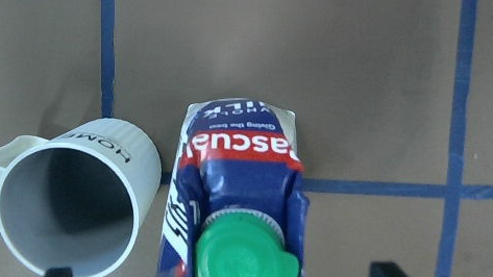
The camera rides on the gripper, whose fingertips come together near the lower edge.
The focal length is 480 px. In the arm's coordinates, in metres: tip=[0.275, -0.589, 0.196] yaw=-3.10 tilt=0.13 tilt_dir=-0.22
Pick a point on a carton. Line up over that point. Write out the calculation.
Carton: pixel (238, 237)
Where the gripper would land: (218, 270)
Gap right in the picture ≈ 0.006 m
Gap up in the picture ≈ 0.011 m
Picture right, in the arm's axes = (cos(yaw), sin(yaw)) = (cos(-3.10), sin(-3.10)) = (-0.999, -0.042)
Picture up, in the arm's axes = (-sin(yaw), cos(yaw)) = (0.042, -0.999)
Move = gap right · picture right + gap up · picture up = 0.006 · (-0.999, -0.042) + 0.011 · (0.042, -0.999) = (-0.006, -0.011) m
Goal = tip + move = (0.275, -0.589) + (-0.006, -0.011) = (0.269, -0.600) m
Length of the move = √((-0.006)² + (-0.011)²) = 0.013 m
Lined up before the move (within 0.02 m)? 0.013 < 0.02, so yes
